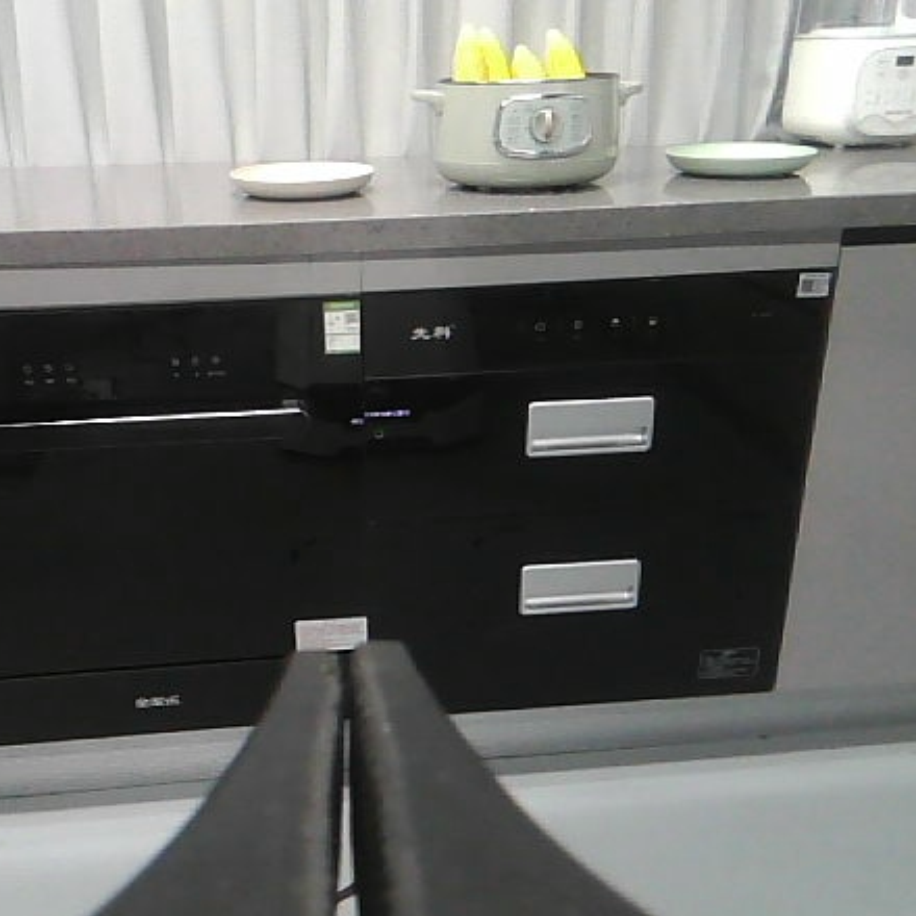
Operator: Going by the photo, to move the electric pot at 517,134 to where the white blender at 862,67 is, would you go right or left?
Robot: right
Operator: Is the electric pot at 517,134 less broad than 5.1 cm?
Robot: no
